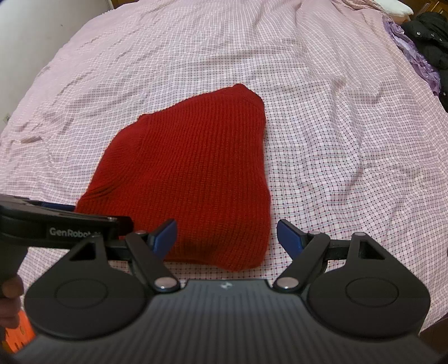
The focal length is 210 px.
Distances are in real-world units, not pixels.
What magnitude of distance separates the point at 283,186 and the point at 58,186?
15.68 inches

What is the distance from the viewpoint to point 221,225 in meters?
0.199

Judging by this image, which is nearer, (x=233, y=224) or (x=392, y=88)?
(x=233, y=224)

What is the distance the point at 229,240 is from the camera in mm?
198

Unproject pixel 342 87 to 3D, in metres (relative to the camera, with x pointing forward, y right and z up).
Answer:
(0.330, 0.219, 0.184)

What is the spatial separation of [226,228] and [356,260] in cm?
14.3

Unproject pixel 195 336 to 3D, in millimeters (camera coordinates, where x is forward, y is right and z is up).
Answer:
(40, -8, -37)

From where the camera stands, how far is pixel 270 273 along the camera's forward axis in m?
0.211

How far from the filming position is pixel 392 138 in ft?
0.916

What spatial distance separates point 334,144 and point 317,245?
9.70 inches

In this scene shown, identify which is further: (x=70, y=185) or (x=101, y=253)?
(x=70, y=185)

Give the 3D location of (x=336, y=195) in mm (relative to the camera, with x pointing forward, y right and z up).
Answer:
(247, 141, -16)

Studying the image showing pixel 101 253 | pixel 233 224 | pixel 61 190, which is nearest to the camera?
pixel 101 253

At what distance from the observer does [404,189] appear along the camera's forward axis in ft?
0.791

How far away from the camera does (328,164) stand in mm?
270

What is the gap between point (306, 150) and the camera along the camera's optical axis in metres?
0.285

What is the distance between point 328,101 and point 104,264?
360 mm

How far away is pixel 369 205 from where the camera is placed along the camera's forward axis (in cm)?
23.8

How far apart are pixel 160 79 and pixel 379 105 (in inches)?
17.47

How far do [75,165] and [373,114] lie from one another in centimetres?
56.6

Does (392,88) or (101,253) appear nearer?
(101,253)

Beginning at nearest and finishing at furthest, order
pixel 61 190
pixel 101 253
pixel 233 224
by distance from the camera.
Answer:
pixel 101 253, pixel 233 224, pixel 61 190

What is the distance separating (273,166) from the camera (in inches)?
10.70
